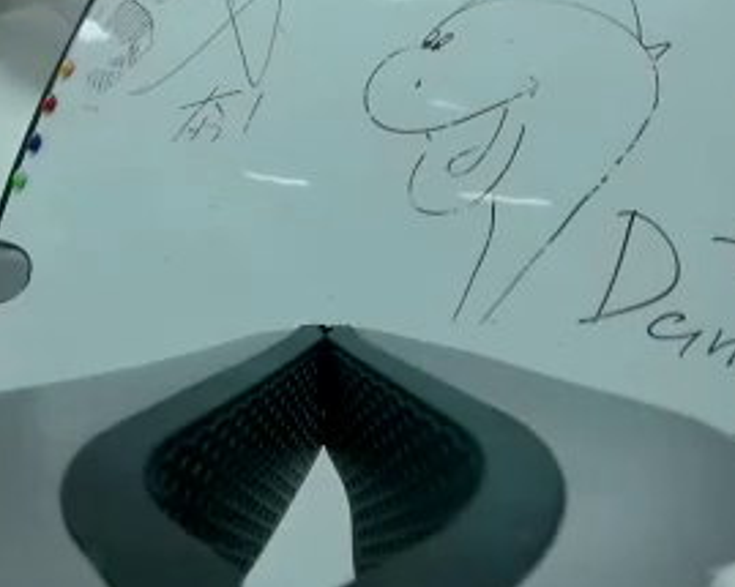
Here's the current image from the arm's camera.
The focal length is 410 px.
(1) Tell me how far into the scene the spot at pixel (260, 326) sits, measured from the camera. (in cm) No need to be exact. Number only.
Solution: 36
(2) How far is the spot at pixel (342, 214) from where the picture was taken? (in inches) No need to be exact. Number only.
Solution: 14
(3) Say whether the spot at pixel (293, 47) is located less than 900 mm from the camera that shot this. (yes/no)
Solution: yes
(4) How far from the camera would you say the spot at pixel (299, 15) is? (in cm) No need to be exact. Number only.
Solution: 37
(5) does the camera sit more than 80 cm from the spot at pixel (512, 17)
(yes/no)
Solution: no
